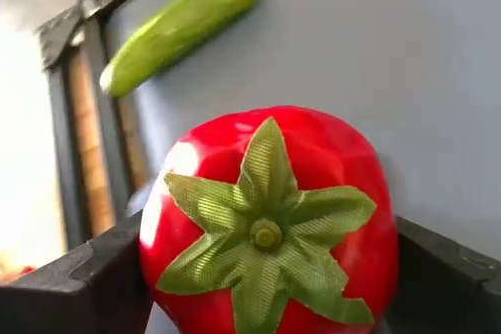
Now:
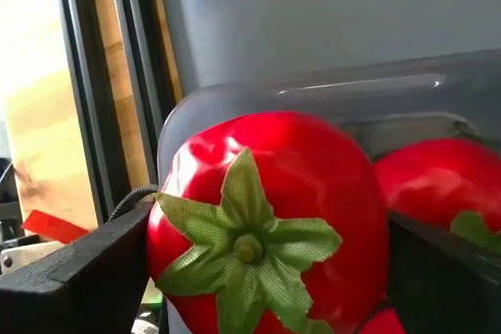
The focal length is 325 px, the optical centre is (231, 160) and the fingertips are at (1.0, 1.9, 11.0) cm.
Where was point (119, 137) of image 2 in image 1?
[91, 219]
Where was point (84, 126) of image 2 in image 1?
[62, 212]
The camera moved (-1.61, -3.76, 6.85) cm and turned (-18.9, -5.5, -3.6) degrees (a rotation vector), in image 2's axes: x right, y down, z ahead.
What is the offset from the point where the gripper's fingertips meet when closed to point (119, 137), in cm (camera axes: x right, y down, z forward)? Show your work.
Match in image 1: (91, 219)
Lens distortion: small
Corrected for the turn = (91, 219) rotated by (18.9, 5.5, 3.6) degrees = (127, 103)
Shift in y = 103 - 137 = -34 px
Pixels from centre = 103 - 160 = -57 px
Depth = (focal length * move down - pixels from centre * move ahead) / shift = (325 * (-3.76) - (-57) * 6.85) / (-34) = (-1222 - (-390.45)) / (-34) = -831.55 / (-34) = 24.5 cm
Right of the camera = (x - centre x) * depth / focal length = (119 - 231) * 24.5 / 325 = -8.4 cm
Down from the camera = (y - centre y) * depth / focal length = (137 - 160) * 24.5 / 325 = -1.7 cm
From the fingertips = (right, down, depth) - fingertips = (-8.4, -1.7, 24.5) - (1.0, 1.9, 11.0) = (-9.4, -3.6, 13.5) cm
Between the fingers? no
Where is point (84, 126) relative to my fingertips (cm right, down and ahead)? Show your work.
Match in image 1: (62, 212)
Lens distortion: small
Corrected for the turn = (62, 212) rotated by (18.9, 5.5, 3.6) degrees = (100, 94)
Shift in y = 94 - 126 = -32 px
Pixels from centre = 94 - 160 = -66 px
Depth = (focal length * move down - pixels from centre * move ahead) / shift = (325 * (-3.76) - (-66) * 6.85) / (-32) = (-1222 - (-452.1)) / (-32) = -769.9 / (-32) = 24.1 cm
Right of the camera = (x - centre x) * depth / focal length = (84 - 231) * 24.1 / 325 = -10.9 cm
Down from the camera = (y - centre y) * depth / focal length = (126 - 160) * 24.1 / 325 = -2.5 cm
From the fingertips = (right, down, depth) - fingertips = (-10.9, -2.5, 24.1) - (1.0, 1.9, 11.0) = (-11.9, -4.4, 13.1) cm
Between the fingers? no
